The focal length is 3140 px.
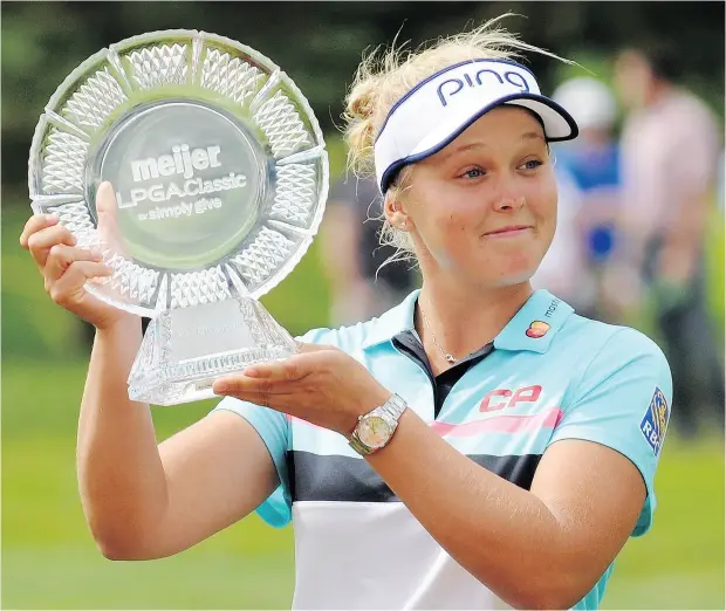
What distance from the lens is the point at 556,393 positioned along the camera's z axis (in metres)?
5.21

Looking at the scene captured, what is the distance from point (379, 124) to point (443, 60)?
0.63 ft

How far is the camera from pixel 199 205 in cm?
520

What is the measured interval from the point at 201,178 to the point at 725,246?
1321cm

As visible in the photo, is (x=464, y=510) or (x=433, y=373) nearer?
(x=464, y=510)

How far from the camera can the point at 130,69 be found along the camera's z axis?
519 centimetres

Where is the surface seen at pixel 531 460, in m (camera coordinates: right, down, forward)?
(0.27, 0.25, 5.12)

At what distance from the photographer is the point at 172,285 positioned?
5234 millimetres

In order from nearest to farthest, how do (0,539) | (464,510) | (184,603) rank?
1. (464,510)
2. (184,603)
3. (0,539)

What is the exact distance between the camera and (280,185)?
5352 millimetres

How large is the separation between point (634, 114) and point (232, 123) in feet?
51.7

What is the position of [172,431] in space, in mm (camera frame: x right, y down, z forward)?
(-1122, 742, 18531)

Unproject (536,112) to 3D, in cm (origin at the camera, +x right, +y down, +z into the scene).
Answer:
(30, -33, 546)

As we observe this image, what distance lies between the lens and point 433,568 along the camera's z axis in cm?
515

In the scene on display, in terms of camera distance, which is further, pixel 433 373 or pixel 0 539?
pixel 0 539

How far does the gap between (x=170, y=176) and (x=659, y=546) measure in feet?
26.2

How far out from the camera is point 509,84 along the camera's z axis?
5.37 meters

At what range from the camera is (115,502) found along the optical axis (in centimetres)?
532

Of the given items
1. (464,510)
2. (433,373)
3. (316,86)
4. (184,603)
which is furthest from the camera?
(316,86)

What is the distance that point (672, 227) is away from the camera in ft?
63.0

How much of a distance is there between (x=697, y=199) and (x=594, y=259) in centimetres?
190

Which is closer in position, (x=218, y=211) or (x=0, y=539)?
(x=218, y=211)

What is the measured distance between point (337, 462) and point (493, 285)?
1.35ft
